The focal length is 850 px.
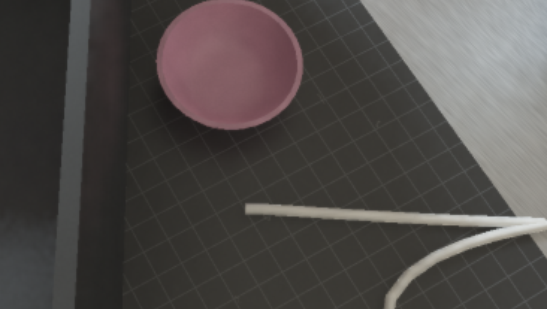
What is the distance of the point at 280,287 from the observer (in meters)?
0.438

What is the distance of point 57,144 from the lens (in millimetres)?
447

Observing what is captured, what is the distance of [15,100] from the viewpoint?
45.3 centimetres

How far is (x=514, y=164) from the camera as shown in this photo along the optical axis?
478 millimetres

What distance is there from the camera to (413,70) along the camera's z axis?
1.614ft

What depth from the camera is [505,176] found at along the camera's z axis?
475 mm

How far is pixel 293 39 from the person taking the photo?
0.460 metres

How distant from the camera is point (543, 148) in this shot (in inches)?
19.05
